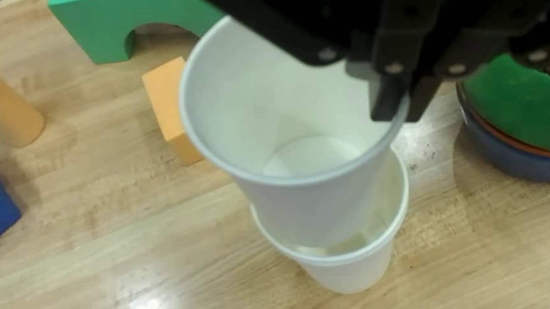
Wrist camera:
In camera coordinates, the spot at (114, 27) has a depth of 44.6cm.
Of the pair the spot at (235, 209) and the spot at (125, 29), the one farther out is the spot at (125, 29).
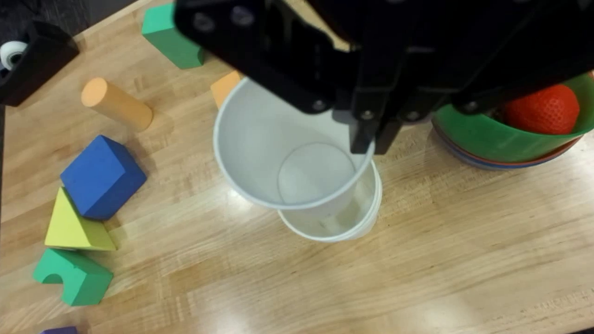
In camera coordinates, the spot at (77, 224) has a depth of 43.3cm.
